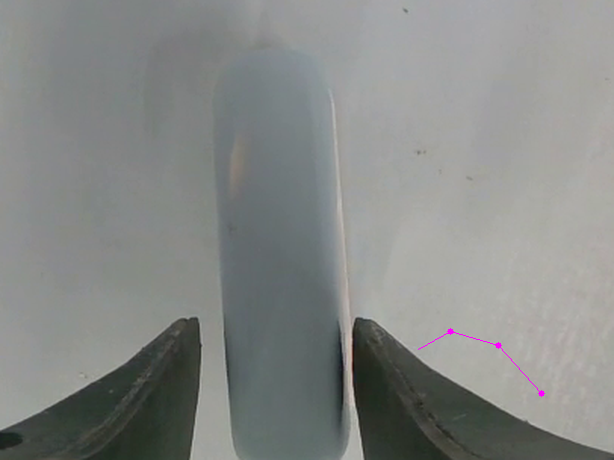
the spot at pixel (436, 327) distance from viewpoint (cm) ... 18
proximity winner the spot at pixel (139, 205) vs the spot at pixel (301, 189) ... spot at pixel (301, 189)
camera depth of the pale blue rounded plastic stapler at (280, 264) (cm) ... 15
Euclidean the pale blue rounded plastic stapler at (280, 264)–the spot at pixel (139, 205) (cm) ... 6
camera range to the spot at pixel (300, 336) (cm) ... 15
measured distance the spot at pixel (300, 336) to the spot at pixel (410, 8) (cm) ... 10
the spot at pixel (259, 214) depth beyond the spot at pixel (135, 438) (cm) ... 7
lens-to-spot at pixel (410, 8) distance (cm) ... 17
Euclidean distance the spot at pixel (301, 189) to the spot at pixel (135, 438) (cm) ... 9
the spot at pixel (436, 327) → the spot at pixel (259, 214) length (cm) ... 7
